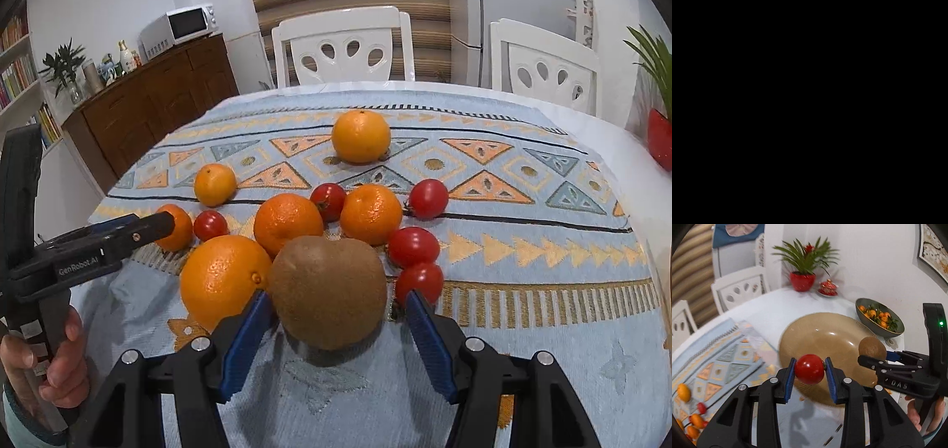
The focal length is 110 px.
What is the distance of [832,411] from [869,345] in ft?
0.50

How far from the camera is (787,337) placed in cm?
24.9

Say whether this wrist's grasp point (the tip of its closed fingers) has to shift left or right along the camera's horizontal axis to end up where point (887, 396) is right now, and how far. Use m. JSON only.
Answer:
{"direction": "right", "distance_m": 0.056}

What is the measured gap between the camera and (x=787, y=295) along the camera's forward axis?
1.837ft

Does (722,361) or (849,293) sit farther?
(849,293)

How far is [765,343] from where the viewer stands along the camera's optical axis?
0.29 meters

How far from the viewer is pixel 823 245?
1.476 feet

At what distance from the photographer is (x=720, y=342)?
0.26 metres

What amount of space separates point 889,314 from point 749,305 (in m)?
0.72

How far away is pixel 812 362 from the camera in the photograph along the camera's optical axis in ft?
0.34

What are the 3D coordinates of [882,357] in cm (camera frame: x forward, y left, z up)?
(14.4, -12.1, -3.9)

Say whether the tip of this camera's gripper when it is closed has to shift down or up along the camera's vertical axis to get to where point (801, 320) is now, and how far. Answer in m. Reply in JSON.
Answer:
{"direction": "up", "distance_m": 0.074}

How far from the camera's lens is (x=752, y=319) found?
0.38 meters

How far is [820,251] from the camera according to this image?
0.46 m

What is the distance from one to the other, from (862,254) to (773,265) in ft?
1.81

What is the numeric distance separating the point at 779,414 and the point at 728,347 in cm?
23.9

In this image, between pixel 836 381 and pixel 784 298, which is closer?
pixel 836 381

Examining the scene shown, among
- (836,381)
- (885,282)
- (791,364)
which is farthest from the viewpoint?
(885,282)

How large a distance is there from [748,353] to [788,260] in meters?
0.50

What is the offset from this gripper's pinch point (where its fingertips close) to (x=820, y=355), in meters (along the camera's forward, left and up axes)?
(0.166, -0.029, -0.023)

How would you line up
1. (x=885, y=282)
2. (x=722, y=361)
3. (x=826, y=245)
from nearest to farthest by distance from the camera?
1. (x=722, y=361)
2. (x=885, y=282)
3. (x=826, y=245)

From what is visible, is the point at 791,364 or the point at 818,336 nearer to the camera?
the point at 791,364

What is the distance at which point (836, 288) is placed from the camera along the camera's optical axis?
55.3 cm

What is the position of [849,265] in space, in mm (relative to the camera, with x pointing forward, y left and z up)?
(481, -221, 388)

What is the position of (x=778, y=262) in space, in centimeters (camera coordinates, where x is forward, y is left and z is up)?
(53.8, 19.8, 45.5)

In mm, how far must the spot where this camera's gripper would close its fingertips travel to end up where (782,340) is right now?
120

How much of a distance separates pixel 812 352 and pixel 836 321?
0.420ft
